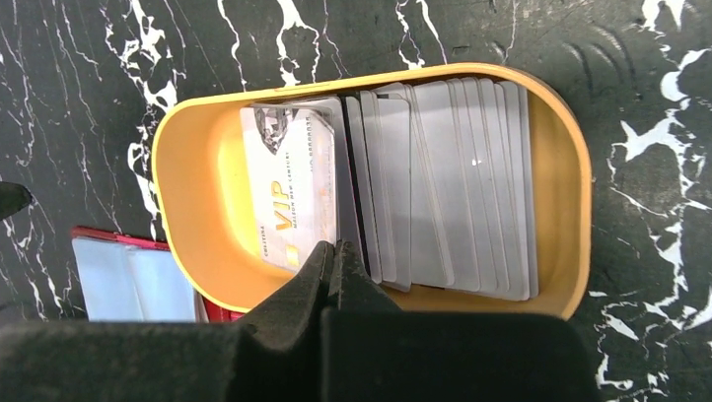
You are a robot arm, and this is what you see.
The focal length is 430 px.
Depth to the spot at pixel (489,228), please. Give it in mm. about 167 mm
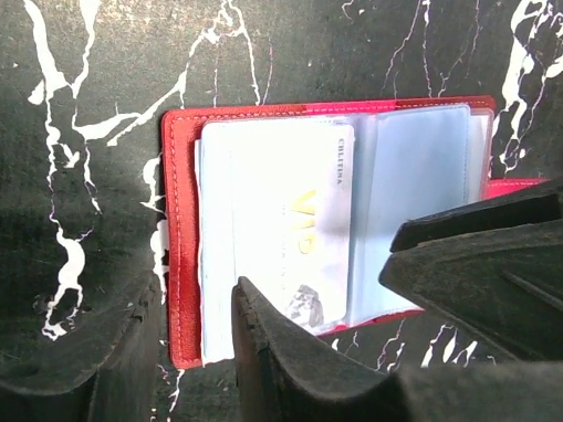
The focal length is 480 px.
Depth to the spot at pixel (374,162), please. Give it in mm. about 205 mm
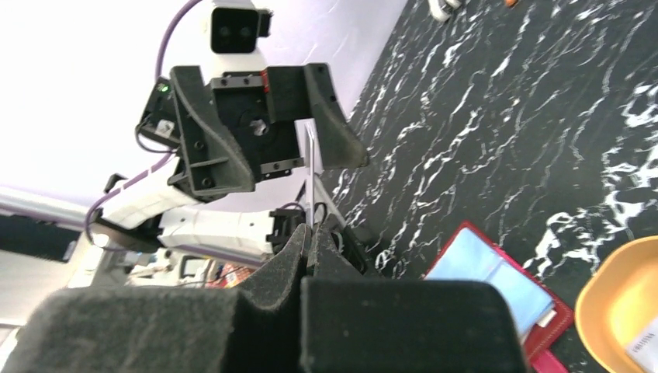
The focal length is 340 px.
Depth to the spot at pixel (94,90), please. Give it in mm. about 679 mm
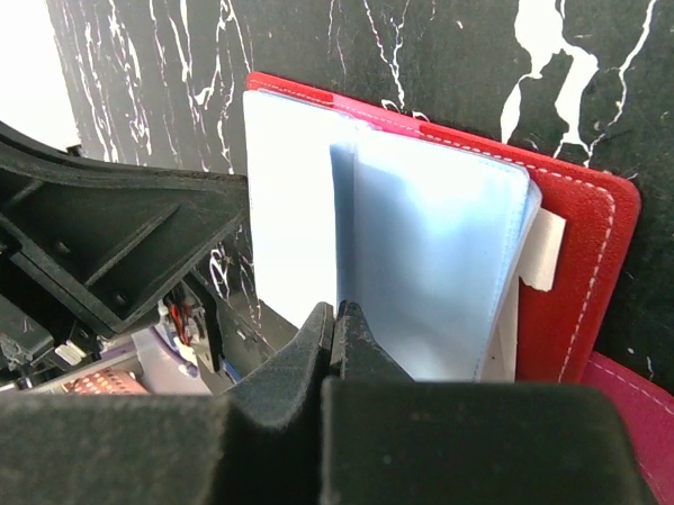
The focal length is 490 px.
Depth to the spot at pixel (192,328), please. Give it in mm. about 385 mm
